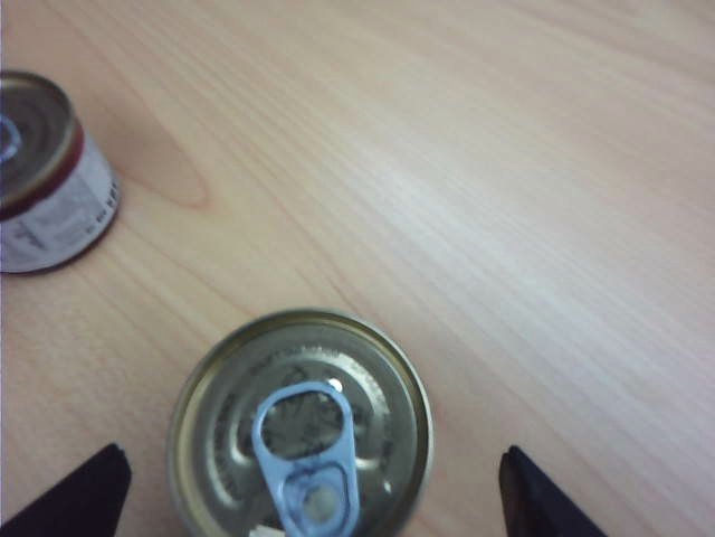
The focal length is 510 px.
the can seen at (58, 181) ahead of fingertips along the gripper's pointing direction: 7.5 centimetres
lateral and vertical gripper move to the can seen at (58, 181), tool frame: Left by 8.1 centimetres, up by 2.5 centimetres
